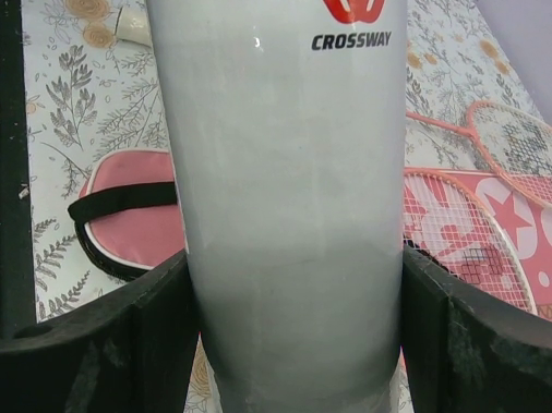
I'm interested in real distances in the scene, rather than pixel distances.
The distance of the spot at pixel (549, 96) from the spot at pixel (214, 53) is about 74.5 centimeters.
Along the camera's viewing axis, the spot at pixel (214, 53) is 8.1 centimeters out.
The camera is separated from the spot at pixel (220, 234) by 9.6 centimeters.
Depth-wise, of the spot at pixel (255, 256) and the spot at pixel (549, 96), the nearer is the spot at pixel (255, 256).
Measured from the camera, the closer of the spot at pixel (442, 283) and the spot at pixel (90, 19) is the spot at pixel (442, 283).
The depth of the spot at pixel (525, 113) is 62.7 centimeters.
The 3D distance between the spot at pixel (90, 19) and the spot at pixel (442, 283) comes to 43.0 centimeters.
